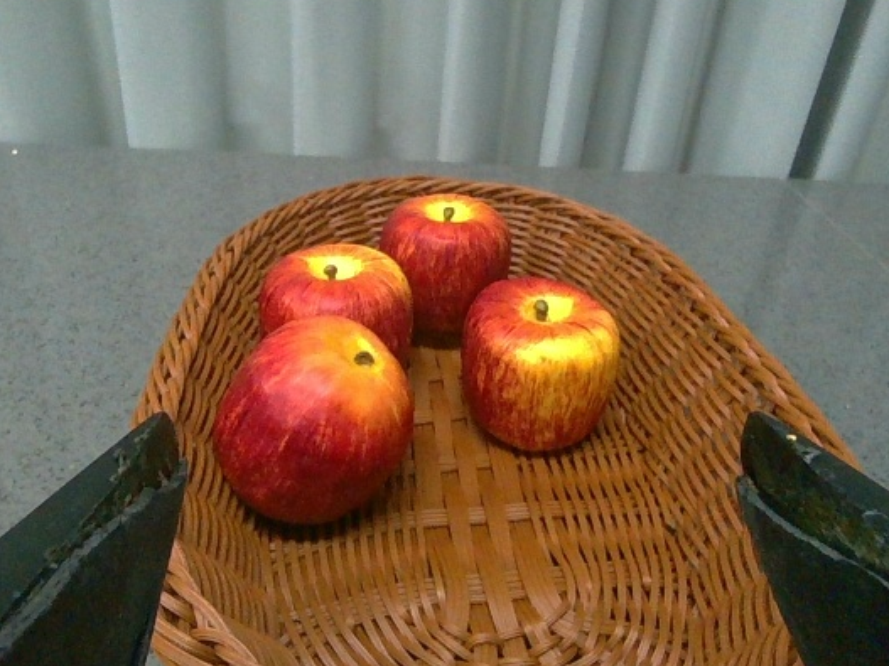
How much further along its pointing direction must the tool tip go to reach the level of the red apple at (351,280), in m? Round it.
0.18
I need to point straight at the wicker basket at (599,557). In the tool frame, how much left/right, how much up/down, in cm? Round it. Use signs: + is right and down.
[7, 15]
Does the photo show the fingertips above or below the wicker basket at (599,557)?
above
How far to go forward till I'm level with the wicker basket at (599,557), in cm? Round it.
9
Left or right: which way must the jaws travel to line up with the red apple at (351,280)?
left
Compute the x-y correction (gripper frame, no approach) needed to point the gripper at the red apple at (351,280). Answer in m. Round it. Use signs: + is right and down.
[-0.02, 0.08]
